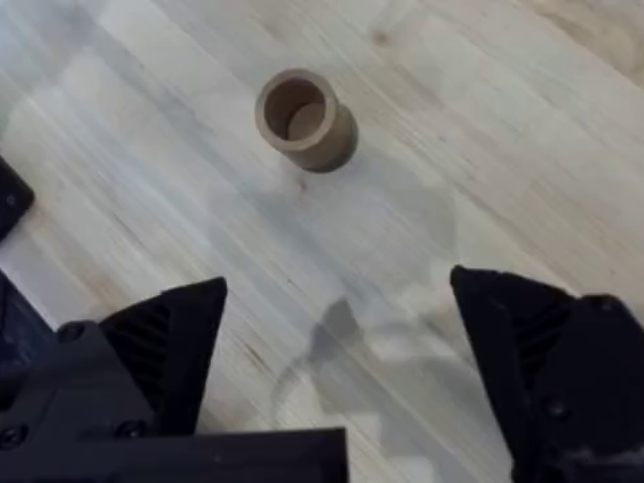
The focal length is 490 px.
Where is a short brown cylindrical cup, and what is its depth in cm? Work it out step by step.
Location: (294, 129)
Opposite edges: (268, 82), (346, 160)
Span in the image = sqrt((346 - 268)^2 + (160 - 82)^2) = 110 px
Physical span ≈ 8.3 cm
Distance from the camera = focal length * physical span / span in the image = 490 * 8.3 / 110 = 37.0 cm
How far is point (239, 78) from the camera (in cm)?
40.8
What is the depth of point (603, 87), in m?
0.350
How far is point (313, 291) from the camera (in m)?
0.379
